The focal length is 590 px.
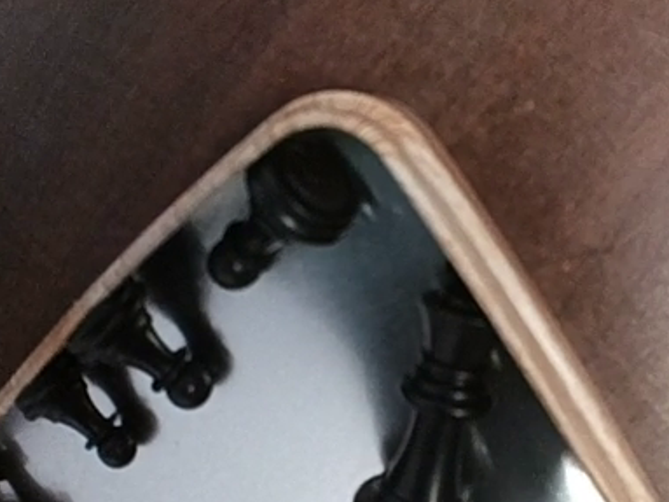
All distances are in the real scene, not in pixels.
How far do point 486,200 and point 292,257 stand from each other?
29 mm

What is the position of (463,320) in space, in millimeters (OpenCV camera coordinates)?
(16, 8, 70)

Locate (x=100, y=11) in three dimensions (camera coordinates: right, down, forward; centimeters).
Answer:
(-3.9, -4.0, 8.8)

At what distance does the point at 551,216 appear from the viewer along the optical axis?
0.248ft

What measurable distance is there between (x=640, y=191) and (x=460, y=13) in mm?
34

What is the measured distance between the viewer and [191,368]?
92 mm

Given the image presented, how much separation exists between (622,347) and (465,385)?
0.083 ft

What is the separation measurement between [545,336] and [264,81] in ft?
0.172

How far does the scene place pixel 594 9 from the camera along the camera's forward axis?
0.220 feet

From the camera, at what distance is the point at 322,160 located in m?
0.073

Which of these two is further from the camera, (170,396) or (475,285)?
(170,396)

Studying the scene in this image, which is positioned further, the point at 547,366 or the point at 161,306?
the point at 161,306

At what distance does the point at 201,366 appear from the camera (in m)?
0.094

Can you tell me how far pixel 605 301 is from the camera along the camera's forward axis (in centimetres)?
7.6

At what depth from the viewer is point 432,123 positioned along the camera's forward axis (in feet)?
0.254

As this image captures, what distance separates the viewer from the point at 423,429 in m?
0.075

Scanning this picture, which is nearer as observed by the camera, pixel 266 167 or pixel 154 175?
pixel 266 167

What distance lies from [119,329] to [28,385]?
0.085ft

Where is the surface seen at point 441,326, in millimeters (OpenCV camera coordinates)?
(13, 9, 72)

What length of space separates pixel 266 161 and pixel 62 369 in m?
0.058

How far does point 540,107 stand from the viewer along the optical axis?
0.073m
